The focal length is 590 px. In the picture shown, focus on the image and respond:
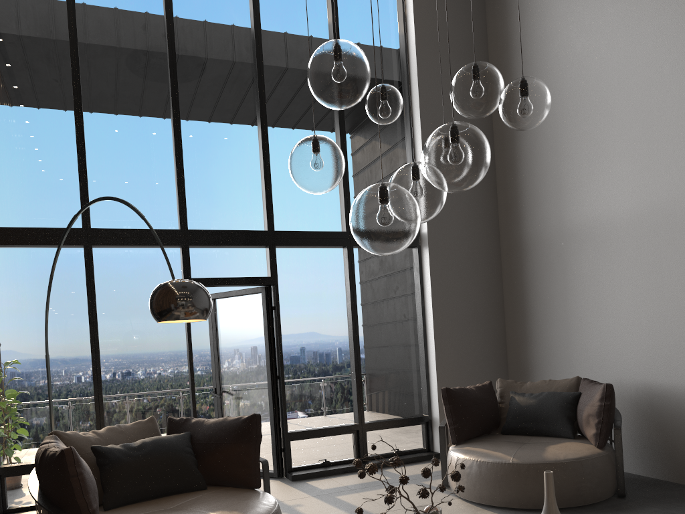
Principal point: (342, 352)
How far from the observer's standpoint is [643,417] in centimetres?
510

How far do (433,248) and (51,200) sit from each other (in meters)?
3.80

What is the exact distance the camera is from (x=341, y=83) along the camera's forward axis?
2.11 m

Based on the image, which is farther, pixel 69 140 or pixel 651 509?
pixel 69 140

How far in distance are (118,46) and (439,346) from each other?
4328mm

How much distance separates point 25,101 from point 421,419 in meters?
4.92

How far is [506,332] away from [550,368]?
0.79 meters

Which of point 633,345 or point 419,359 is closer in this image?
point 633,345

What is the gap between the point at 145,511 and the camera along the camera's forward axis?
347 centimetres

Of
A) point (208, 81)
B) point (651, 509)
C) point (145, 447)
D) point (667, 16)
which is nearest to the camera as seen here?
point (145, 447)

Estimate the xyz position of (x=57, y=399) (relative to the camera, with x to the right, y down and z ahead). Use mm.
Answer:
(-2561, 426, 5257)

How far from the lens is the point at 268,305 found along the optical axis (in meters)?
5.99

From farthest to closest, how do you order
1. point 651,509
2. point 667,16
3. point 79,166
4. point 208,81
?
1. point 208,81
2. point 79,166
3. point 667,16
4. point 651,509

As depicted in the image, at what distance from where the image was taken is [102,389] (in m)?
5.30

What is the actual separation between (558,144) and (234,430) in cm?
429

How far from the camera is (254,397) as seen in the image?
6.16m

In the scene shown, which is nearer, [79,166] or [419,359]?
[79,166]

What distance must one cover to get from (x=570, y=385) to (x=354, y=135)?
11.3 ft

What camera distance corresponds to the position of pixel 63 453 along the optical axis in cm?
295

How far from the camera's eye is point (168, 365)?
18.5 feet

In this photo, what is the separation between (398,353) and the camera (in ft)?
21.5

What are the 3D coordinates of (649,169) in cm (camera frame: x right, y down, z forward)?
(256, -152, 488)

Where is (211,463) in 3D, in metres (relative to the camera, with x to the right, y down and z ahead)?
(-0.89, 0.75, 3.94)
